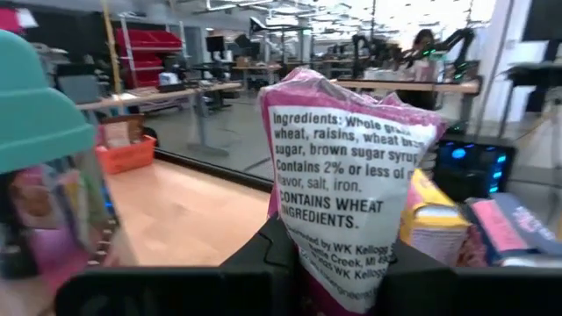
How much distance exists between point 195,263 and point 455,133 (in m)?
2.36

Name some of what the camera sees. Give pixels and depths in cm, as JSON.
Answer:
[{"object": "pink raisin-bran cereal packet", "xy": [346, 197], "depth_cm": 5.4}]

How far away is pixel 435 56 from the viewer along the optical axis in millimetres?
2229

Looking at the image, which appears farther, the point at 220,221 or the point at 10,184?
the point at 220,221

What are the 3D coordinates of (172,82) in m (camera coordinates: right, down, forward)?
(-1.036, -0.735, 2.676)

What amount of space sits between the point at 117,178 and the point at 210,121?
3.45 m

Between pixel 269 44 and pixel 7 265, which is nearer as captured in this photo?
pixel 7 265

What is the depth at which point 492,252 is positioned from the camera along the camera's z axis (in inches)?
6.23

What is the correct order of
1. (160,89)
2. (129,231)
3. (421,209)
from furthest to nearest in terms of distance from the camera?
1. (160,89)
2. (129,231)
3. (421,209)

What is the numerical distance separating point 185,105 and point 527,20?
15.760 feet

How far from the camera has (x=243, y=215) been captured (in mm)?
434

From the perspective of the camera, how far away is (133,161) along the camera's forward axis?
0.61m

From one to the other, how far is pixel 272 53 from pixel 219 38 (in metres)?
1.02

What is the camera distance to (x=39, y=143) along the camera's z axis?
15.6 cm

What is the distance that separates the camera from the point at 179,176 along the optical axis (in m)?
0.57

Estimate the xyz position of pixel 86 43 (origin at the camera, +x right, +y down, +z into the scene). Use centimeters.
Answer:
(-283.0, -168.4, 406.6)

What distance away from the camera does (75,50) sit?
3.97 metres

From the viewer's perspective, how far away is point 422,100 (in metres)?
2.41
